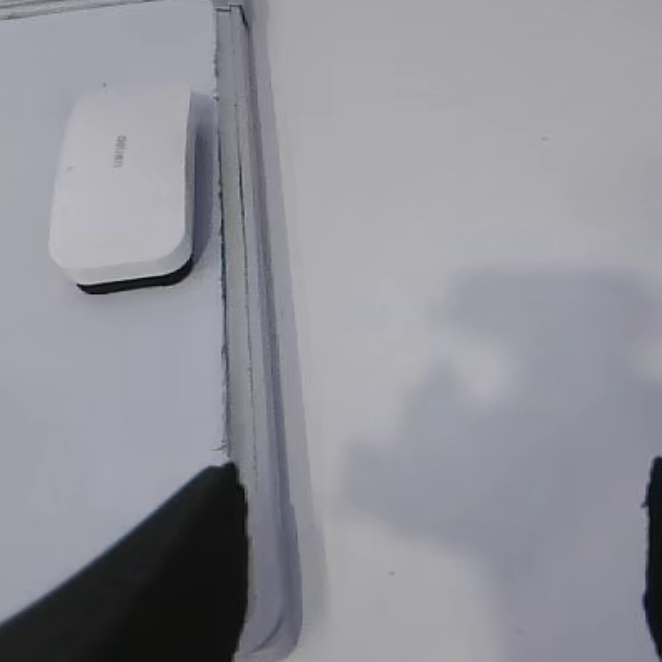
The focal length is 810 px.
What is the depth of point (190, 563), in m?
0.096
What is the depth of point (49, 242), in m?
0.378
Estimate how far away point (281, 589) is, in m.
0.296
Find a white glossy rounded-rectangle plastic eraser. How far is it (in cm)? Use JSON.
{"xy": [120, 232], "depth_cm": 38.0}
